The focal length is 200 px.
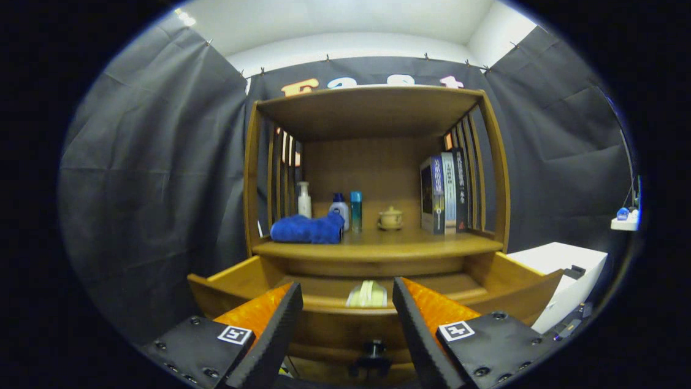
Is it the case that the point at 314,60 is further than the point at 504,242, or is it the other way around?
the point at 314,60

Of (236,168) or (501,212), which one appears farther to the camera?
(236,168)

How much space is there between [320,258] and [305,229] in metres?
0.106

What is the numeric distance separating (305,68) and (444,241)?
1.679 metres

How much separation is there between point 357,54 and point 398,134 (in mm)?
1255

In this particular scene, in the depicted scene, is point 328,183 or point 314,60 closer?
point 328,183

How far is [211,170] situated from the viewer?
0.923 meters

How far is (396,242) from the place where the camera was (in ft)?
1.522

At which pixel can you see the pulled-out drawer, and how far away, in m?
(343, 332), 0.168 m

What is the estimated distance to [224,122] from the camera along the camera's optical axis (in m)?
1.045

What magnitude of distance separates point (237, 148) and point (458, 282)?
4.639 feet

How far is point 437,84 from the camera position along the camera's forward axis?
1171 mm

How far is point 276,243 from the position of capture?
462 mm

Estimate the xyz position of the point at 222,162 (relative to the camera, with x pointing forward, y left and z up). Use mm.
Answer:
(1019, 725, 222)

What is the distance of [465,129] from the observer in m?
0.496

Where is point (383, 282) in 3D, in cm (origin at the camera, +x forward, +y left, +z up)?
(46.1, -9.7, -25.7)

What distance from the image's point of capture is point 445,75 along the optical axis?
1.171m

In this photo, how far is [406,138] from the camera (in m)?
0.728
